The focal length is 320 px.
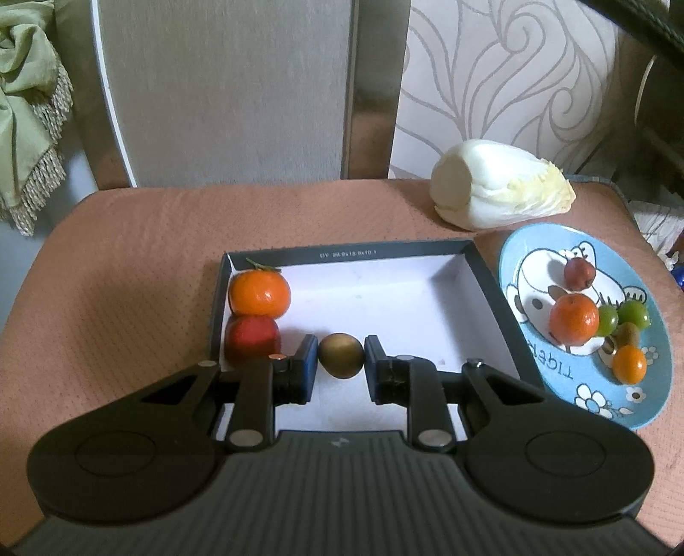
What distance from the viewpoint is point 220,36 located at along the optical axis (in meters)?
0.237

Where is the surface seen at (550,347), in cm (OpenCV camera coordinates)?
(15.3, 5.7, 19.4)

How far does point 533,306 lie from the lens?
0.220 meters

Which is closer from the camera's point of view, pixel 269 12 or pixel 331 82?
pixel 269 12

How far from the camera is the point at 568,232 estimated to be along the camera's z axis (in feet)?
0.822

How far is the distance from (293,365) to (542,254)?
0.823 ft

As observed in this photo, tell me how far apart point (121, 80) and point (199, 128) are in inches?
4.55

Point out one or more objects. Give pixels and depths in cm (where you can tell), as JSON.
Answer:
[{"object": "blue cartoon-printed plate", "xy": [641, 398]}, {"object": "small brownish-gold oval fruit", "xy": [341, 355], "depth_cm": 13.7}, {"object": "red round fruit", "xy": [252, 340], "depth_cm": 16.1}, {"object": "pale napa cabbage", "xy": [500, 190], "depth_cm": 23.5}, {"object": "green stem", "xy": [262, 267], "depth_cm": 19.7}, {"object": "salmon-coloured tablecloth", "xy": [128, 265], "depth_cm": 23.0}]

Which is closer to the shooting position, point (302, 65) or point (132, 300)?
point (132, 300)

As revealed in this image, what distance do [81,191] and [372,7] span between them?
443 millimetres

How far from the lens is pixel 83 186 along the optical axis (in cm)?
33.4

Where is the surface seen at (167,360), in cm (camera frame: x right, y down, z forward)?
(-11.1, 5.8, 17.8)

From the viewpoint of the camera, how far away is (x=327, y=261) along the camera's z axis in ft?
0.673

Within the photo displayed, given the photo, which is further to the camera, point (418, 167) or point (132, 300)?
point (418, 167)

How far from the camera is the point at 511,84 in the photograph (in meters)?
0.353

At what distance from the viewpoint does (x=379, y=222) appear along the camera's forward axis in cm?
28.1

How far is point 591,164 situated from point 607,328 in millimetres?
392

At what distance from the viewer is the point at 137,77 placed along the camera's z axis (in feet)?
0.797
